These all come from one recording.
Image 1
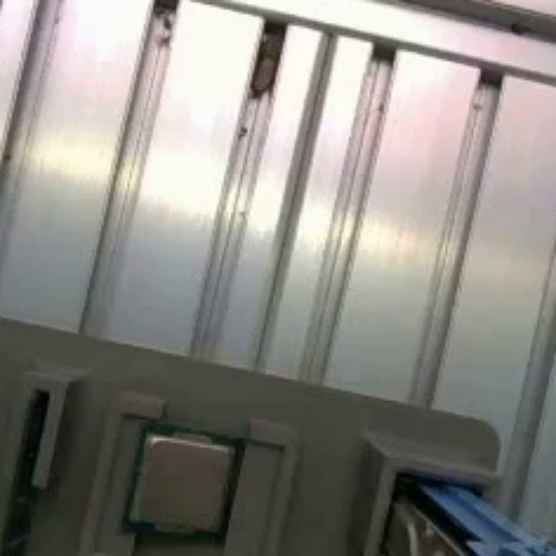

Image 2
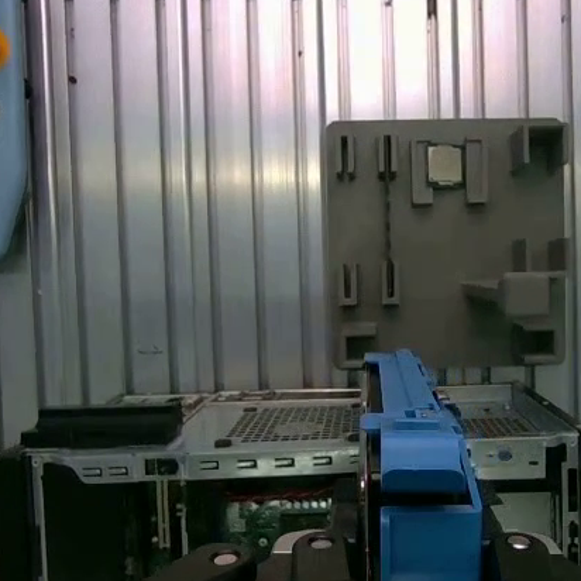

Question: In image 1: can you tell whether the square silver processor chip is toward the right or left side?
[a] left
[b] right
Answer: a

